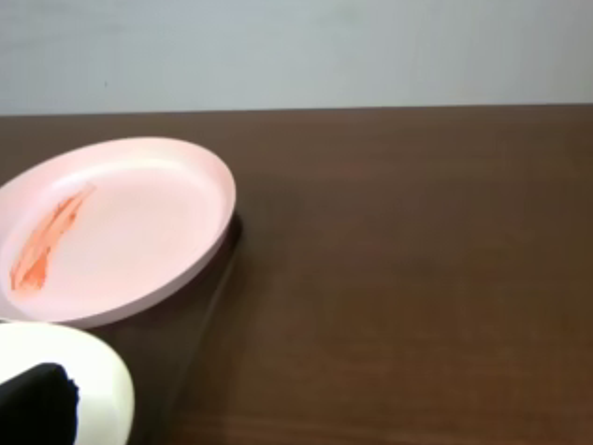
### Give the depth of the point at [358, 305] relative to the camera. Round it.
0.37 m

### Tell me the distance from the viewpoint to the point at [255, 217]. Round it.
0.47 m

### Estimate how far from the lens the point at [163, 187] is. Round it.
0.48 m

